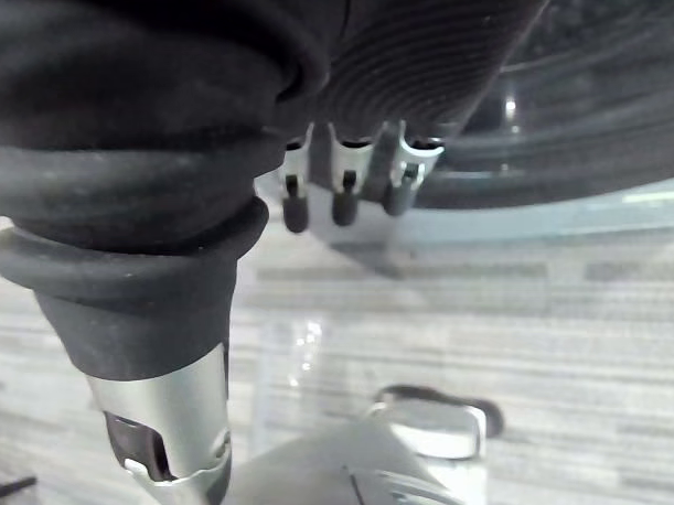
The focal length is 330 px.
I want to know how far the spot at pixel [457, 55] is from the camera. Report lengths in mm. Roughly 93 mm.
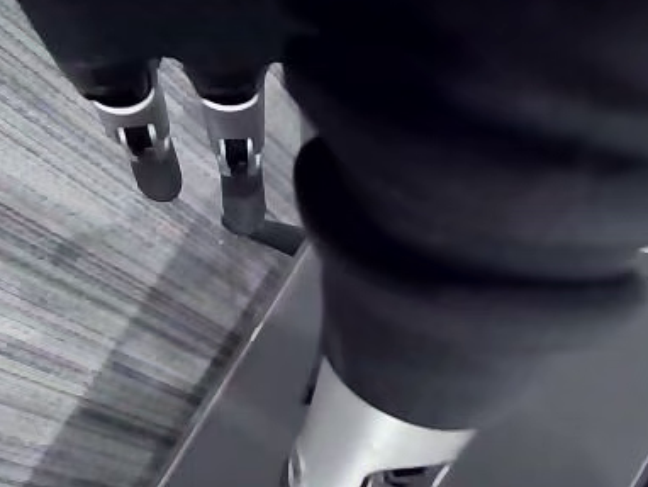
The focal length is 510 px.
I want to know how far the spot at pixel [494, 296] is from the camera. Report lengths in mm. Roughly 64 mm.
